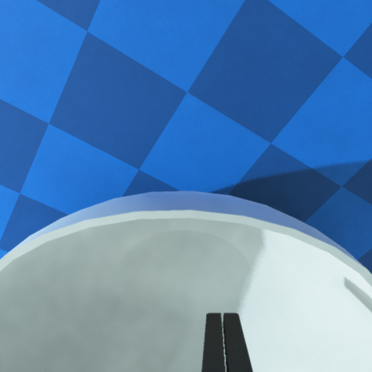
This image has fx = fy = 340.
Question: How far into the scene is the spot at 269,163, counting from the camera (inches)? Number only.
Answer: 6.3

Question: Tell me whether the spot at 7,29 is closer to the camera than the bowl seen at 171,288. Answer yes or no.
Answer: yes

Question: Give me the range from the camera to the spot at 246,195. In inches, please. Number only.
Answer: 6.7

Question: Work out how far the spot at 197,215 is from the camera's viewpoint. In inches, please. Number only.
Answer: 4.1

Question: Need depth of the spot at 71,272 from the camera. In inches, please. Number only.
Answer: 7.3

